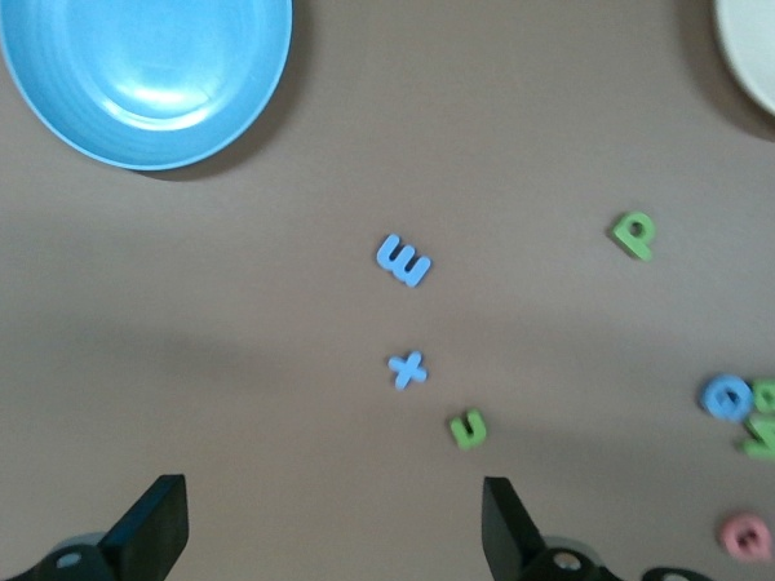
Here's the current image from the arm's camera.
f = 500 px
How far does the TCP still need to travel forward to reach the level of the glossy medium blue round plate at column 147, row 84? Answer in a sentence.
Along the gripper's pointing direction, the glossy medium blue round plate at column 147, row 84 lies ahead of the fingertips by 0.21 m.
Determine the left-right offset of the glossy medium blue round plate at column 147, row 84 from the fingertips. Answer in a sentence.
The left/right gap between the gripper fingers and the glossy medium blue round plate at column 147, row 84 measures 0.14 m left.
